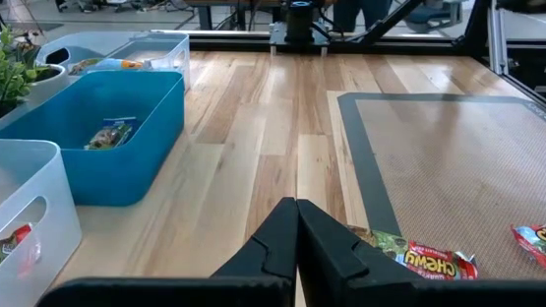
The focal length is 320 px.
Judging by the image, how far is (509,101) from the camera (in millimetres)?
501

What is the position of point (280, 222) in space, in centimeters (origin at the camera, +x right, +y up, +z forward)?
(0.2, -1.8, 8.1)

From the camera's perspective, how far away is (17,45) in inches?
13.17

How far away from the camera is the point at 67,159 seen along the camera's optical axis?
0.26 metres

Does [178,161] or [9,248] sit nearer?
[9,248]

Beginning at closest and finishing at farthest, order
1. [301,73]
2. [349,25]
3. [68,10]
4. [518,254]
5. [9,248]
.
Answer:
[9,248], [518,254], [301,73], [349,25], [68,10]

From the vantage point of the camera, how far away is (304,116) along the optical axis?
18.05 inches

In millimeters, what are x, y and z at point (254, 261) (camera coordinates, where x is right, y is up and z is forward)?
(-4, -21, 62)

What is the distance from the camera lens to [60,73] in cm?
39.7

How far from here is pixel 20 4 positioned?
11.811 feet

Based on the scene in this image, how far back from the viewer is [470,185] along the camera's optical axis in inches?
13.03

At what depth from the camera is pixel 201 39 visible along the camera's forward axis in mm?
755

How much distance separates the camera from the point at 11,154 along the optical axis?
0.25m

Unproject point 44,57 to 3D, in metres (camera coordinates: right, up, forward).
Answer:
(-0.344, 0.144, 0.476)

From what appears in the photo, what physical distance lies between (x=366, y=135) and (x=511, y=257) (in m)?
0.21

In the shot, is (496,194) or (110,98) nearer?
(496,194)

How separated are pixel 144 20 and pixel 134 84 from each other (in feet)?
11.54

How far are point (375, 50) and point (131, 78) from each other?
0.53 m

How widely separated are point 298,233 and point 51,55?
56.8 cm

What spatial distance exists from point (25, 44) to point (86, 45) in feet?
0.78

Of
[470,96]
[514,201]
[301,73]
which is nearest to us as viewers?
[514,201]

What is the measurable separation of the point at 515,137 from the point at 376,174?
0.705 ft
